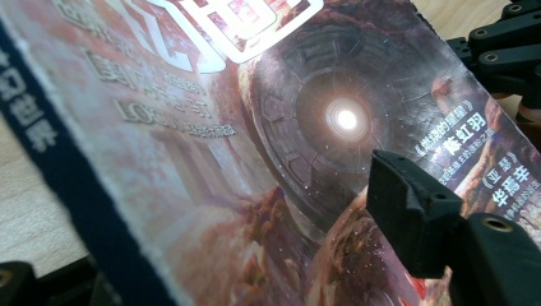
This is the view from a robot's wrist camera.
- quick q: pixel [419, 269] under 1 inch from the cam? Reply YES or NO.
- NO.
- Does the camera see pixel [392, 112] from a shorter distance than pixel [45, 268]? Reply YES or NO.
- NO.
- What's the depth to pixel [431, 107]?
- 5.3 inches.
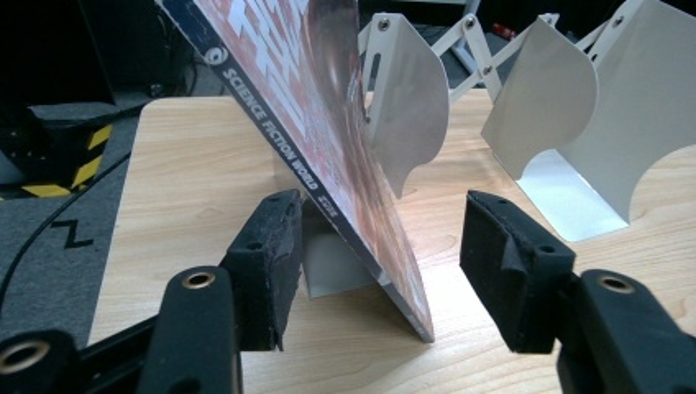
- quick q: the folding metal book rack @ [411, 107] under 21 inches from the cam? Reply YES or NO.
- YES.
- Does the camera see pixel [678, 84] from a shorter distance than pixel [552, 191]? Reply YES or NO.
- YES.
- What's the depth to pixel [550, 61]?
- 11.7 inches.
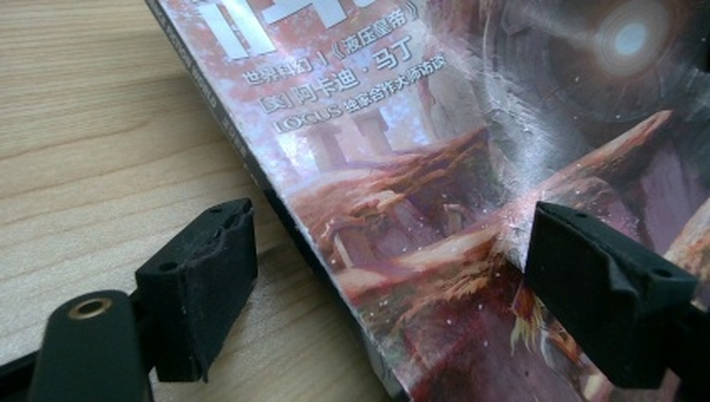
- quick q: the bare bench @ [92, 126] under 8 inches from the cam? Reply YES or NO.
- YES.
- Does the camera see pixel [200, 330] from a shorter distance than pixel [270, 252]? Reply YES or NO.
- YES.
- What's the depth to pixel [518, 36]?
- 4.7 inches.
